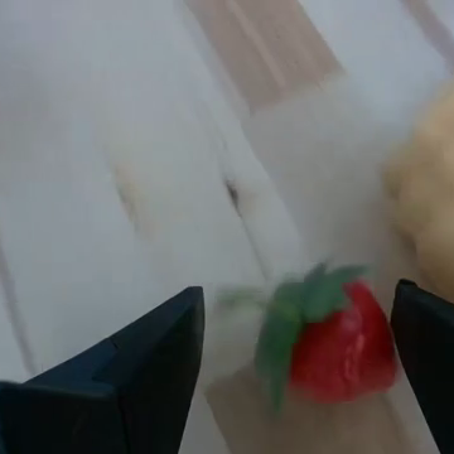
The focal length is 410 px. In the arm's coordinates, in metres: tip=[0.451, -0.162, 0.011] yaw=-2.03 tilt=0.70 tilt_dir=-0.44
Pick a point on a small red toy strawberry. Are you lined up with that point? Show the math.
Small red toy strawberry: pixel (324, 346)
Where the gripper would land if lowered straight down: (295, 302)
Offset right in the image ≈ 0.007 m
Offset up in the image ≈ -0.011 m
Image right, in the arm's axes = (cos(yaw), sin(yaw)) = (cos(-2.03), sin(-2.03)) = (-0.443, -0.896)
Image up, in the arm's axes = (-sin(yaw), cos(yaw)) = (0.896, -0.443)
Move = offset right * image right + offset up * image up = 0.007 * (-0.443, -0.896) + (-0.011) * (0.896, -0.443) = (-0.013, -0.001) m
Target = tip + move = (0.451, -0.162) + (-0.013, -0.001) = (0.438, -0.163) m
Length of the move = sqrt((-0.013)^2 + (-0.001)^2) = 0.013 m
Lined up (within 0.02 m)? 0.013 < 0.02, so yes
